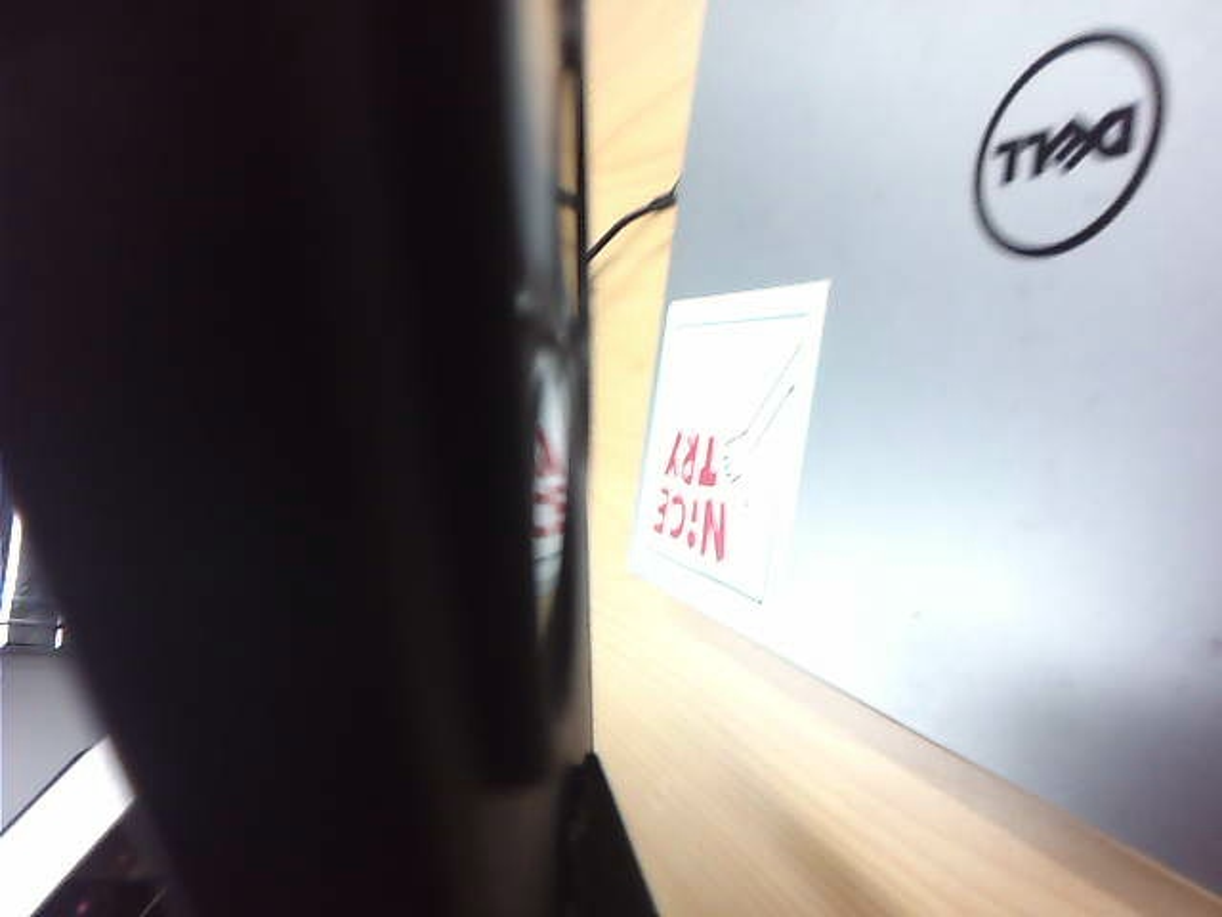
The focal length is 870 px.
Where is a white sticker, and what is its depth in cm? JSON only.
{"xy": [739, 352], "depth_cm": 25.2}
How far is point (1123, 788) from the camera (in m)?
0.133
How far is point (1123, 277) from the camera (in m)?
0.142
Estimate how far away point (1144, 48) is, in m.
0.143
